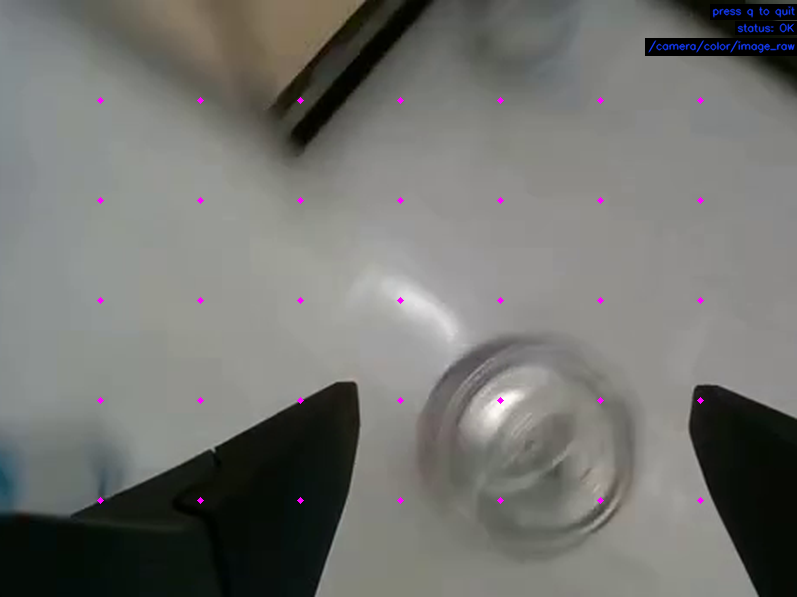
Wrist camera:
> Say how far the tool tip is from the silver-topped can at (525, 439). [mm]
148
